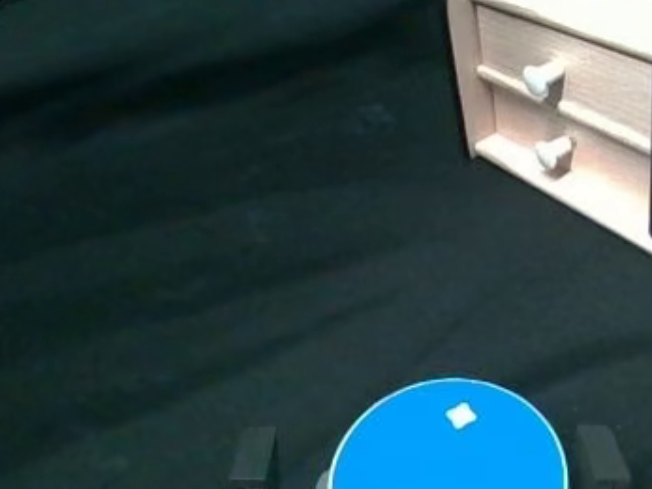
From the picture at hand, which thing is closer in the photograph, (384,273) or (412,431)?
(412,431)

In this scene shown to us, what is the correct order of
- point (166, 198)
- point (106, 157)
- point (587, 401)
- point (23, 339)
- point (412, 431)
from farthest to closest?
1. point (106, 157)
2. point (166, 198)
3. point (23, 339)
4. point (587, 401)
5. point (412, 431)

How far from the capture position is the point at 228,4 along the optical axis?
606mm

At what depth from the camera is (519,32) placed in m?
0.29

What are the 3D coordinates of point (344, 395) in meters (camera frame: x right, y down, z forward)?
(0.007, 0.053, 0.262)

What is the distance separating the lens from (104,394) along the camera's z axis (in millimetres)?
292

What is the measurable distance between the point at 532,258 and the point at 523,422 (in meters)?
0.15

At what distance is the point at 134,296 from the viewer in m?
0.34

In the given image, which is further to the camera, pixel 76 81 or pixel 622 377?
pixel 76 81

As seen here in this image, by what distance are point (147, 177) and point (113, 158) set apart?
0.04 meters

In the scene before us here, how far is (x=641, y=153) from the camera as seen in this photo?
26.7 cm

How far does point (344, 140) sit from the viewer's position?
0.40 metres

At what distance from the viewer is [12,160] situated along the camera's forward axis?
1.537 ft

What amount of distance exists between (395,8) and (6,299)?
0.32m

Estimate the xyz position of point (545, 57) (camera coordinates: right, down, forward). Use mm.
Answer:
(88, -75, 288)

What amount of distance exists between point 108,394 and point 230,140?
7.14 inches

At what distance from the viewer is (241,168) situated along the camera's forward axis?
39.9cm

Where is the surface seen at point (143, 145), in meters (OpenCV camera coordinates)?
(-0.107, -0.059, 0.445)

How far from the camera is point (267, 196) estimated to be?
372 mm

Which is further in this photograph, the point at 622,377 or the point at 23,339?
the point at 23,339

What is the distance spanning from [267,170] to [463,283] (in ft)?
0.47

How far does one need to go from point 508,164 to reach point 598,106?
0.220 ft

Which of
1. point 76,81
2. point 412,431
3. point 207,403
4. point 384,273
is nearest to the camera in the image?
point 412,431
